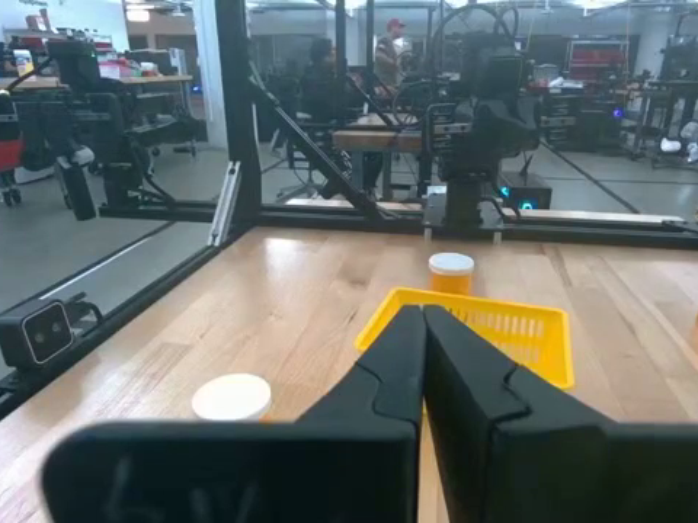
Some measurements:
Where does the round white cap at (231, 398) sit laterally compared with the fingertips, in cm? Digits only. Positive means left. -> 9.4
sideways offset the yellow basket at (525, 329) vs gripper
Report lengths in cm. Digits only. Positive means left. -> -11.7
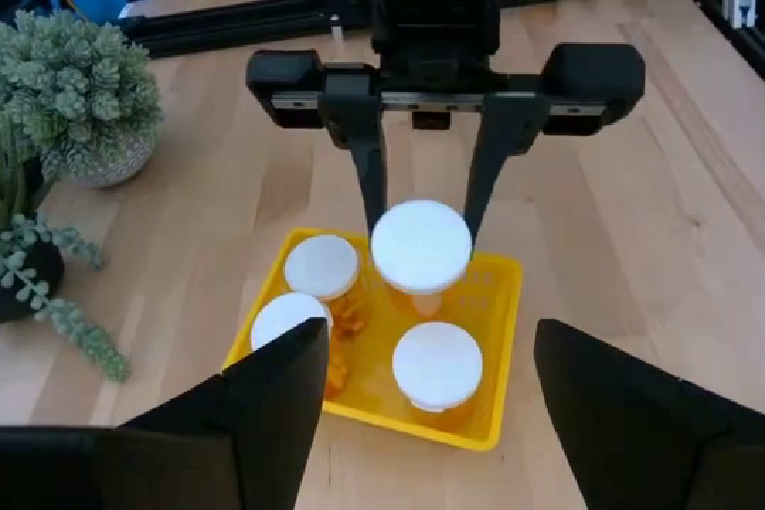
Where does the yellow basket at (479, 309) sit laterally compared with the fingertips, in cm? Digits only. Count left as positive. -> -5.5
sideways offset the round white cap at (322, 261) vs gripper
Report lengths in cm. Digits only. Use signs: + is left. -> 4.4
